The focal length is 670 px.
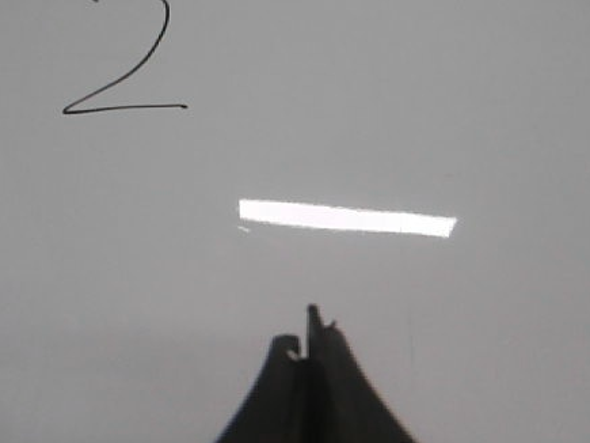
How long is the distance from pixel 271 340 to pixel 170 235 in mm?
80

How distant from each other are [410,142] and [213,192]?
0.113 meters

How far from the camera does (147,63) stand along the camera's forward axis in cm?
37.2

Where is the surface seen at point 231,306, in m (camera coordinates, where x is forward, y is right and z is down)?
(0.365, -0.035, 0.046)

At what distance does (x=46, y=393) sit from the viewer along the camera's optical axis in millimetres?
362

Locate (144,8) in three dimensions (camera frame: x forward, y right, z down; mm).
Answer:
(373, -84, -119)

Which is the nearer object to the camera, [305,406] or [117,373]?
[305,406]

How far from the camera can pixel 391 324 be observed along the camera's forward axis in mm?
365

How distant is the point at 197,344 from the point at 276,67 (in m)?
0.158

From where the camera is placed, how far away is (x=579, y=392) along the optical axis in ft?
1.188

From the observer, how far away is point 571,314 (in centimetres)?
36.5

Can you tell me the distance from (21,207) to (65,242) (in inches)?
1.24

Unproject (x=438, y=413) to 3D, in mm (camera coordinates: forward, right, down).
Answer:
(362, 77, 102)

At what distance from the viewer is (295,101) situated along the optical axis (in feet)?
1.218

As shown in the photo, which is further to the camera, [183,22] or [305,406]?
[183,22]

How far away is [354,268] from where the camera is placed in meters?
0.366

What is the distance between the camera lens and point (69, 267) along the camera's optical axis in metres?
0.366

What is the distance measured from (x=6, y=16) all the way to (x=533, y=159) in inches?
11.96

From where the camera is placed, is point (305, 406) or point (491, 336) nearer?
point (305, 406)

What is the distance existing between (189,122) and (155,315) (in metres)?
0.107

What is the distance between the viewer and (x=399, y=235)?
1.205 feet
